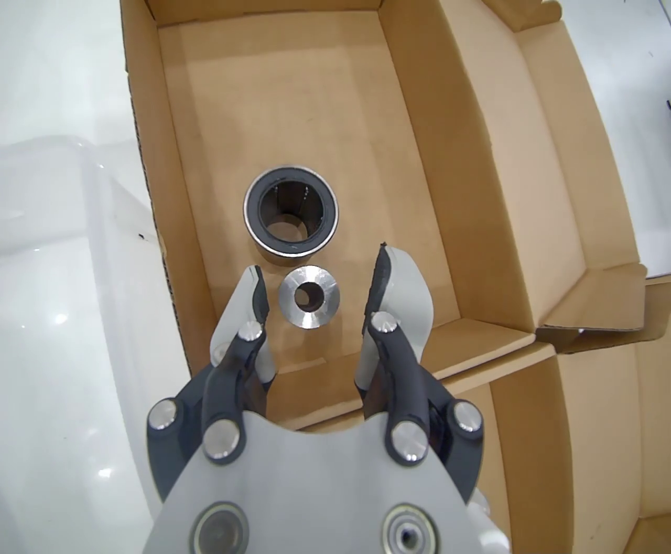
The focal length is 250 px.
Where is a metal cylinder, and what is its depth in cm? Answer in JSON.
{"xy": [290, 208], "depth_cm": 18.0}
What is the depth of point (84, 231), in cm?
17.9
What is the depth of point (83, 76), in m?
0.186
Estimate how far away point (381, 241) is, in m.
0.214
